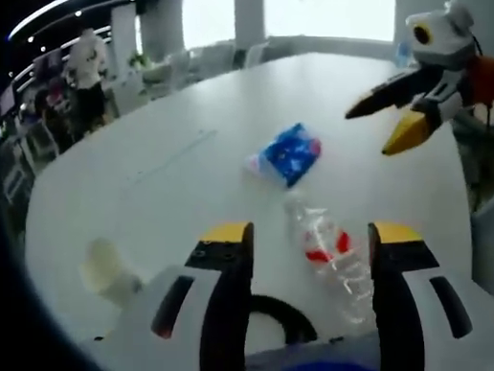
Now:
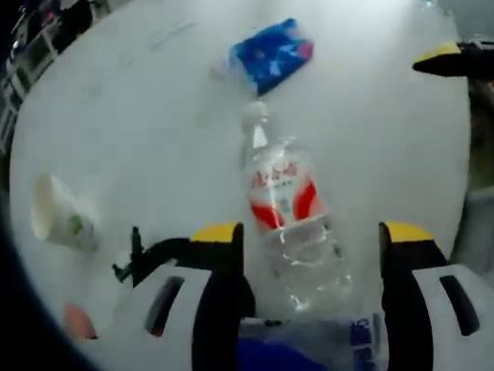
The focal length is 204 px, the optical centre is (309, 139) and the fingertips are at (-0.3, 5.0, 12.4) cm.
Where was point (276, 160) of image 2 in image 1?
[318, 221]
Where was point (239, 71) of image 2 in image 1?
[270, 170]
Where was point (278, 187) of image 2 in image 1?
[323, 237]
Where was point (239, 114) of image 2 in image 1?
[281, 201]
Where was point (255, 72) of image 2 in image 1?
[282, 170]
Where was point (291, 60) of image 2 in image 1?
[306, 157]
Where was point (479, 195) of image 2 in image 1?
[489, 203]
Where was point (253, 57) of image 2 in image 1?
[277, 159]
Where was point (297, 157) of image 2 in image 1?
[332, 218]
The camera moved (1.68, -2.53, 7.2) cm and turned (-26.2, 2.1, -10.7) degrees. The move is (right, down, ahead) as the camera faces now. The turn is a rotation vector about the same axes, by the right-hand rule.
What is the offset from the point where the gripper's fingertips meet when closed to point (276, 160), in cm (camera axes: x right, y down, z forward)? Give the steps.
Same point in image 1: (318, 221)
Lens distortion: too large to triangulate
Depth by eye ~ 13.8 cm
Right of the camera = (x - centre x) * depth / focal length = (276 - 309) * 13.8 / 204 = -2.2 cm
Down from the camera = (y - centre y) * depth / focal length = (160 - 139) * 13.8 / 204 = 1.4 cm
Offset = (right, down, depth) - fingertips = (-2.2, 1.4, 13.8) - (-0.3, 5.0, 12.4) = (-1.9, -3.6, 1.4) cm
If I closed now, would that point be between the fingertips? no
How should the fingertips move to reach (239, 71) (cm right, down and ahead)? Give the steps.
Same point in image 1: (270, 170)
Lens distortion: too large to triangulate
Depth by eye ~ 22.6 cm
Right of the camera ~ -8.4 cm
Down from the camera ~ -8.2 cm
Offset = (right, down, depth) - fingertips = (-8.4, -8.2, 22.6) - (-0.3, 5.0, 12.4) = (-8.1, -13.2, 10.2) cm
If I closed now, would that point be between the fingertips? no
